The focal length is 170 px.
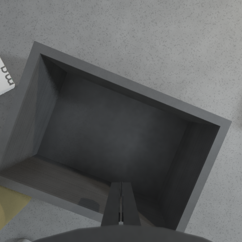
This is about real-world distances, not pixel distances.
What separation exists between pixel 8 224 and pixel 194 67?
27.5 cm

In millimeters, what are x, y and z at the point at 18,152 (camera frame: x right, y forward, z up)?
(-88, 146, -27)

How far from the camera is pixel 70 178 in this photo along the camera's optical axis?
16.2 centimetres

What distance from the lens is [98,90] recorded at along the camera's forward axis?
0.18m

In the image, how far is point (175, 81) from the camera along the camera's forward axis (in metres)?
0.18

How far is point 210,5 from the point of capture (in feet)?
0.58

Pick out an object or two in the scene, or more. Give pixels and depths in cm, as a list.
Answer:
- bin [104,141]: 18.5 cm

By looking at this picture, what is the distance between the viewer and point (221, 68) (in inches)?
7.16

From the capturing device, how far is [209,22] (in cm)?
17.9

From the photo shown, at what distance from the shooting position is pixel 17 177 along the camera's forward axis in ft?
0.44

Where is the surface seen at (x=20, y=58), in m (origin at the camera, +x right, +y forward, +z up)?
(-0.109, 0.183, 0.068)

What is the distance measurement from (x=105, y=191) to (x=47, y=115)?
97 millimetres

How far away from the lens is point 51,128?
185 millimetres

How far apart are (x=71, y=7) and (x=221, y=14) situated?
0.532 ft

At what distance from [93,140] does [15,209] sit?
9.5 centimetres
